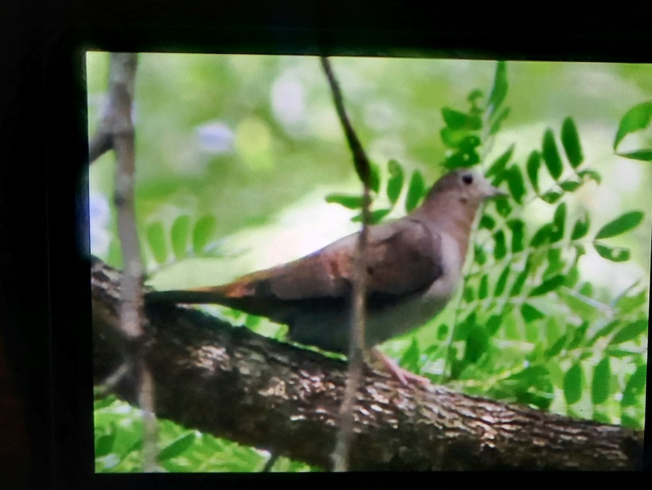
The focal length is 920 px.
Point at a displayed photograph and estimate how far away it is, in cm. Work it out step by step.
Position in the image: (366, 264)
Opposite edges: (93, 259), (648, 264)
Span in the image = √((648 - 93)² + (264 - 259)²) = 555 px
True span ≈ 6.0 cm
Depth = focal length · true span / span in the image = 920 · 6.0 / 555 = 9.9 cm
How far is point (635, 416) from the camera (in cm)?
10.1
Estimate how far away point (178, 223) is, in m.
0.098
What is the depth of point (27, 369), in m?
0.098
